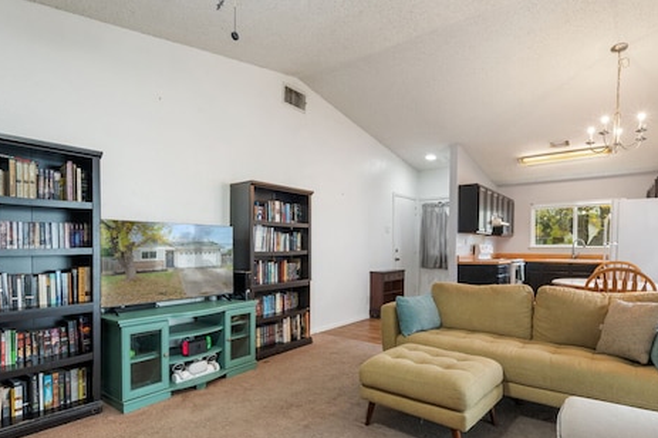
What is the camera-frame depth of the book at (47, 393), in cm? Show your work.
Edge pixels: (46, 374), (47, 409)
Actual span across the view ≈ 22.4 cm
Span in the image = √((47 − 46)² + (409 − 374)²) = 35 px
Focal length ≈ 380 px
Distance = focal length × actual span ÷ span in the image = 380 × 22.4 ÷ 35 = 243.2 cm
